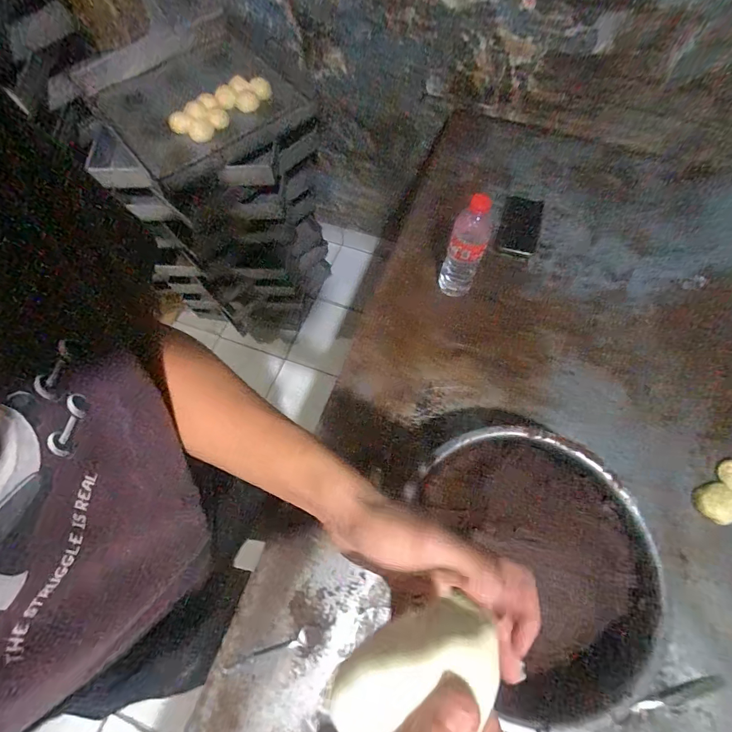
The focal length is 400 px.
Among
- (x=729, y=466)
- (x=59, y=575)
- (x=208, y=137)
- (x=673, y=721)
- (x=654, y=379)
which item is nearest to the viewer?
(x=59, y=575)

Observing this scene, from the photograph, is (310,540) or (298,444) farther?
(310,540)

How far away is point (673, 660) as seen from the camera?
1.899 feet

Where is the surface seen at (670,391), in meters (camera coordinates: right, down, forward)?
(0.579, 0.048, 0.756)

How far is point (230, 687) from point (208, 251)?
1.063 metres

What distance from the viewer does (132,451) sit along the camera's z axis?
29.2 cm

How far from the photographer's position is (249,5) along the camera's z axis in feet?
3.495

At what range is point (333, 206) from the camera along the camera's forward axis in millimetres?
1626

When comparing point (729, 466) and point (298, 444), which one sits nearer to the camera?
point (298, 444)

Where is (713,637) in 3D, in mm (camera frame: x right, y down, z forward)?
(511, 400, 585)

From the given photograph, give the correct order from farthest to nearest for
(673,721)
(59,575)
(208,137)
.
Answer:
(208,137), (673,721), (59,575)

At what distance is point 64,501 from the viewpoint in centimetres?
24.6

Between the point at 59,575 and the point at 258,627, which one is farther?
the point at 258,627

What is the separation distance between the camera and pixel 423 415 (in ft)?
2.368

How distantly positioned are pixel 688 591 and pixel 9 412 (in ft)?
2.829

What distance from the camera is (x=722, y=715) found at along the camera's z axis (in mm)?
547

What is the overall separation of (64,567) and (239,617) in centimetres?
44.3

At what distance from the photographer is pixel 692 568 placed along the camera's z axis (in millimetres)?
626

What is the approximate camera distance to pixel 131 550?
0.296 m

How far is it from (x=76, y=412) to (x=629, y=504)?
0.637 meters

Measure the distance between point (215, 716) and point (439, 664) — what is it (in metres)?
0.561

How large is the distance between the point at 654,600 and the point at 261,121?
1.202m

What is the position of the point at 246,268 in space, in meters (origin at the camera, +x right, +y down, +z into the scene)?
(-0.382, -0.312, 1.276)
